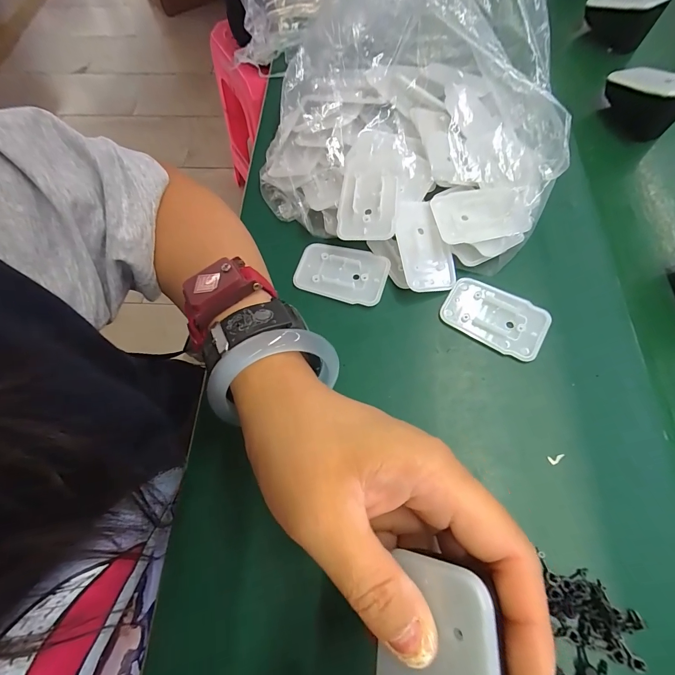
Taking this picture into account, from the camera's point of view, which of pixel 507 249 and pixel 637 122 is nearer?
pixel 507 249

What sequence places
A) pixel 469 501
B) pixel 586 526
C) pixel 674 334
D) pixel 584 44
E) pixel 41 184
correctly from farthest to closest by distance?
pixel 584 44
pixel 674 334
pixel 586 526
pixel 41 184
pixel 469 501

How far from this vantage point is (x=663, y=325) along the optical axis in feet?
0.837

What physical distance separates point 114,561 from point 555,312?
11.48 inches

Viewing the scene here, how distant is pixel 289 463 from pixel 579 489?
0.183m

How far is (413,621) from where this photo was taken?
0.358ft

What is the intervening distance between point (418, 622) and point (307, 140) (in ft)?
1.040

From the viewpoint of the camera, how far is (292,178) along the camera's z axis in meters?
0.290

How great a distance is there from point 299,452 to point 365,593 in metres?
0.047

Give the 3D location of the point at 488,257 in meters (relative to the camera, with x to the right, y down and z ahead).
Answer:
(0.112, -0.060, 0.260)

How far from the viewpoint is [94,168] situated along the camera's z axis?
197 mm

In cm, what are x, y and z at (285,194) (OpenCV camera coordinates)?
(-4.4, -12.1, 29.6)

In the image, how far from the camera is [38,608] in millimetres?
131

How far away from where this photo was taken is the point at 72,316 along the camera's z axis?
0.159 m

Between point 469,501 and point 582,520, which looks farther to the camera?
point 582,520

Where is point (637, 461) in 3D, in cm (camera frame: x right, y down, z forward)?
(18.0, 7.5, 21.0)

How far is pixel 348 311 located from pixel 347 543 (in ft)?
0.554

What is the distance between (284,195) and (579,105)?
35.3 centimetres

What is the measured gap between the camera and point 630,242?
283 millimetres

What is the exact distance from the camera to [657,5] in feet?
1.158

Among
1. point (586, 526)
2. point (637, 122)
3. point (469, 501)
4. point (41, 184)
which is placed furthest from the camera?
point (637, 122)

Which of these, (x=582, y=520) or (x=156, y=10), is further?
(x=156, y=10)

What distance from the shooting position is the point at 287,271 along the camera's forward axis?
10.83 inches
